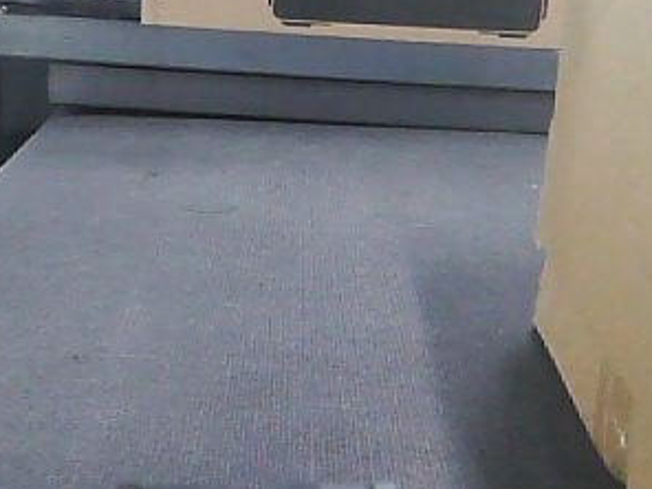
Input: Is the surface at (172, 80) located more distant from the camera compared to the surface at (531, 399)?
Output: yes
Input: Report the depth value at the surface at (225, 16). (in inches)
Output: 40.8
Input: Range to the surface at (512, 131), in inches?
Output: 41.6
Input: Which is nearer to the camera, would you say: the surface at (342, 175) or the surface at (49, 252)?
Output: surface at (49, 252)
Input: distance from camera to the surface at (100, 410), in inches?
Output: 19.0
